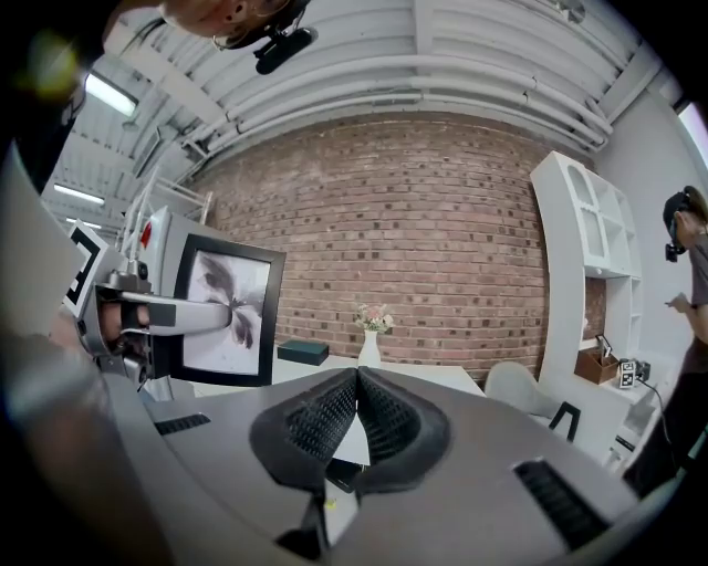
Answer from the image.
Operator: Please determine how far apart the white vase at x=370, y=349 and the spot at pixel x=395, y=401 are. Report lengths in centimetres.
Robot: 70.9 centimeters
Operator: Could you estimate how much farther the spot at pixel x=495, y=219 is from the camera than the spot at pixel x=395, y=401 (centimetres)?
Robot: 75.0 centimeters
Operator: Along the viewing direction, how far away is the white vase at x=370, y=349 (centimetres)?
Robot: 73.2 centimeters
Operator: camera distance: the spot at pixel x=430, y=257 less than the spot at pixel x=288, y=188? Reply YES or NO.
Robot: YES
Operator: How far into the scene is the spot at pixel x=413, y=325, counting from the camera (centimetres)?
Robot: 88.2 centimeters
